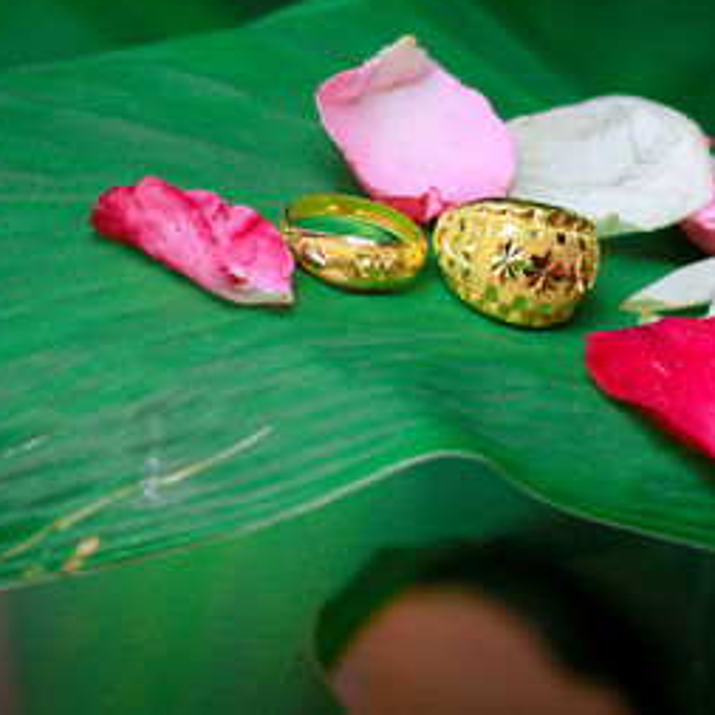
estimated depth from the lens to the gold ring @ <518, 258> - 21.2 centimetres
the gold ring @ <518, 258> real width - 2.1 centimetres
